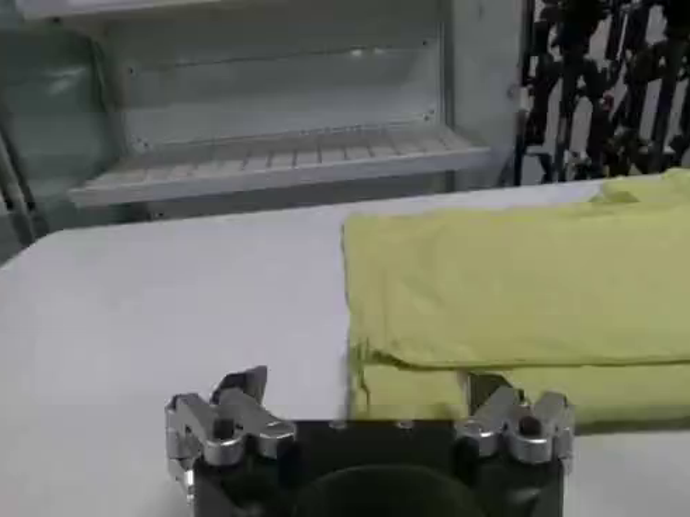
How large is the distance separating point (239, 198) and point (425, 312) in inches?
42.32

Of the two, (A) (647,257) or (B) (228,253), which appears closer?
(A) (647,257)

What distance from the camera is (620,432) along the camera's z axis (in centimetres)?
22.4

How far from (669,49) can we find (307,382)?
129.2cm

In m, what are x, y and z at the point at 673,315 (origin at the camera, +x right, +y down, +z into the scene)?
(0.213, 0.037, 0.303)

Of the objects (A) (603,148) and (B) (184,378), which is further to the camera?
(A) (603,148)

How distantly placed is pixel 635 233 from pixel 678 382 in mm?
198

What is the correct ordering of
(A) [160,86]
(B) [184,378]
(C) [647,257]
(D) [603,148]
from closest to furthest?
(B) [184,378]
(C) [647,257]
(D) [603,148]
(A) [160,86]

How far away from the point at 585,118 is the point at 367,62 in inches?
22.11

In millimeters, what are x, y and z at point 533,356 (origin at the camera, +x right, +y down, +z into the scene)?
(112, 58, 277)

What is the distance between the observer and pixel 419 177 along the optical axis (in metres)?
1.322

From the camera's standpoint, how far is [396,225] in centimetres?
46.0

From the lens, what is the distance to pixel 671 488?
0.196 m

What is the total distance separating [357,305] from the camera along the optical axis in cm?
34.2

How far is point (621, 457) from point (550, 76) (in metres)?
1.139

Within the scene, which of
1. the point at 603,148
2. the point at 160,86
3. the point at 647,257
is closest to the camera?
the point at 647,257

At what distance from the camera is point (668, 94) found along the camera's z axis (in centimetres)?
114.7

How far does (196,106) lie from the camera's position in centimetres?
125.8

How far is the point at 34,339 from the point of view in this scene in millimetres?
334

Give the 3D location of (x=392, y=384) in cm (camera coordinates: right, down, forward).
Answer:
(2.7, 7.1, 26.3)

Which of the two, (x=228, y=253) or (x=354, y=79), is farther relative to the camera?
(x=354, y=79)

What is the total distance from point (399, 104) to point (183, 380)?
1169 mm

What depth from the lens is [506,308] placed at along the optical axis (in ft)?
1.068
